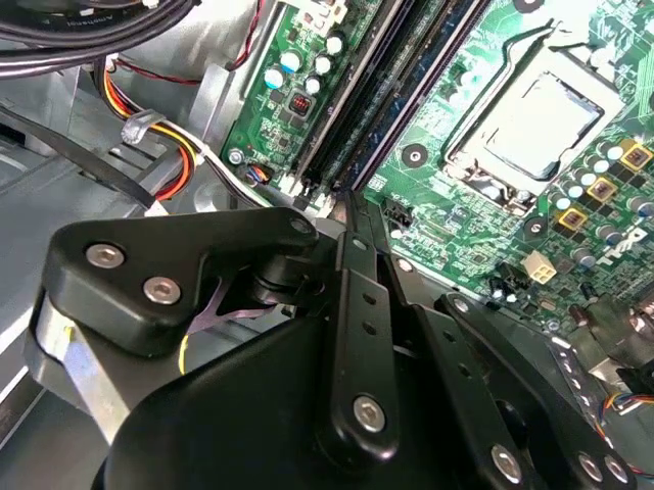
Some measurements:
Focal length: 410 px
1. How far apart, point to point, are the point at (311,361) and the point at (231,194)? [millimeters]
roughly 154 mm
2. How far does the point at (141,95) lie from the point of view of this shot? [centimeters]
19.8 cm.
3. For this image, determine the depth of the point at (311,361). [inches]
That's 3.1 in.
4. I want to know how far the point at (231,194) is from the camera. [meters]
It's 0.217 m away.
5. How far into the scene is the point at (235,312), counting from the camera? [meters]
Somewhere near 0.107 m.
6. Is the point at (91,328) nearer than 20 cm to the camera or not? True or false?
true
